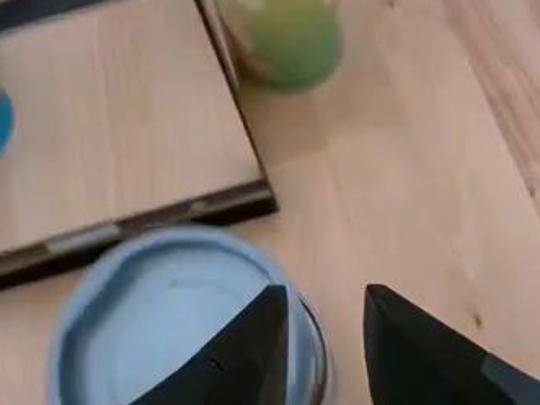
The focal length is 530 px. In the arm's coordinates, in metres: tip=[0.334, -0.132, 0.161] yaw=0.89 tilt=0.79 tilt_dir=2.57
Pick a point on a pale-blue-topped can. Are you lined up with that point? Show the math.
Pale-blue-topped can: at (175, 342)
Going straight down, the gripper lands at: (334, 395)
Gap right in the image ≈ -0.039 m
Gap up in the image ≈ -0.002 m
Image right, in the arm's axes = (cos(yaw), sin(yaw)) = (cos(0.89), sin(0.89)) = (0.629, 0.777)
Image up, in the arm's axes = (-sin(yaw), cos(yaw)) = (-0.777, 0.629)
Move = gap right * image right + gap up * image up = -0.039 * (0.629, 0.777) + (-0.002) * (-0.777, 0.629) = (-0.023, -0.032) m
New position = tip + move = (0.334, -0.132) + (-0.023, -0.032) = (0.311, -0.164) m
Distance to move = sqrt((-0.023)^2 + (-0.032)^2) = 0.039 m
Lined up (within 0.02 m)? 0.039 >= 0.02, so no
